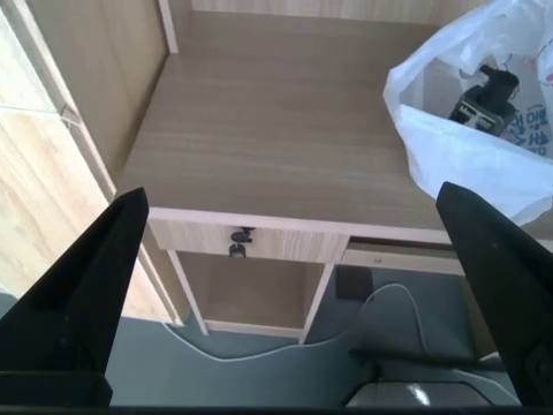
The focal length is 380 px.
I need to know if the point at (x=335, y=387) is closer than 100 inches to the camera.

yes

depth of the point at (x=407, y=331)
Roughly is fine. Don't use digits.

forty-four inches

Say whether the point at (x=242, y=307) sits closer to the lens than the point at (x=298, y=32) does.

no

